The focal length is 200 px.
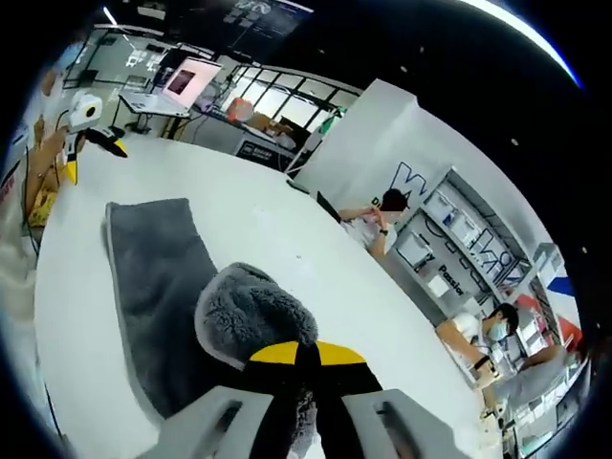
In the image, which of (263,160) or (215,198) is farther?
(263,160)

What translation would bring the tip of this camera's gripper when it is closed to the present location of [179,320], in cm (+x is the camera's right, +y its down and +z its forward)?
(-17.8, 4.2, 8.3)

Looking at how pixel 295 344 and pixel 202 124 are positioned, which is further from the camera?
pixel 202 124

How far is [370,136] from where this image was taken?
8.178 ft

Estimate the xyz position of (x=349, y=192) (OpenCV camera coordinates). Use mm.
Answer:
(612, -777, 2812)

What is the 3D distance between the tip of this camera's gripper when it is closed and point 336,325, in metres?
0.34

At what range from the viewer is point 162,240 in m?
0.28

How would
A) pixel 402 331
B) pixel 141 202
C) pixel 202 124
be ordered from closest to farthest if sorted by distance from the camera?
pixel 141 202 < pixel 402 331 < pixel 202 124

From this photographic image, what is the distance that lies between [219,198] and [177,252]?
288 millimetres

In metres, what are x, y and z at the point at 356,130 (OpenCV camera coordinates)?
(0.723, -1.715, 2.569)

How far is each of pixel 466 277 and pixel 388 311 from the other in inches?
101.20

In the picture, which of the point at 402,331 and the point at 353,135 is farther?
the point at 353,135

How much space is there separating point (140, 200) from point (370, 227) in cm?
165.6

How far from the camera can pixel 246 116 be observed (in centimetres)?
237.2

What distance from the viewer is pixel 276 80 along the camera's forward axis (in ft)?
12.44

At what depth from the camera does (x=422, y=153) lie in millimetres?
2339

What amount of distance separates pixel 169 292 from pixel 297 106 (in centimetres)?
459.4

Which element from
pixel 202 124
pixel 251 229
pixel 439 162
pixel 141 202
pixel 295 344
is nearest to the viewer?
pixel 295 344

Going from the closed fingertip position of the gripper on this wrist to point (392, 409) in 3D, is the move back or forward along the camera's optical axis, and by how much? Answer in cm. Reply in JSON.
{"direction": "back", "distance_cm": 8.1}

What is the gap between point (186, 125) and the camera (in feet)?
4.78

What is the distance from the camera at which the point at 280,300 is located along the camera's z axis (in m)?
0.13

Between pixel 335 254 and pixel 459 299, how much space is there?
227.9 centimetres

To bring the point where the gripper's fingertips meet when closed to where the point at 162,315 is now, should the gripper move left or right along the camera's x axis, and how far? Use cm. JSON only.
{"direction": "left", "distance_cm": 19.7}

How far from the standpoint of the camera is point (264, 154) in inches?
93.84

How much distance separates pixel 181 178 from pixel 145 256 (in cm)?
33.9

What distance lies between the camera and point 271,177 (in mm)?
1031

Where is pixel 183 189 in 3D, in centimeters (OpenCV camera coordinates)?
(-33.0, -15.0, 44.6)
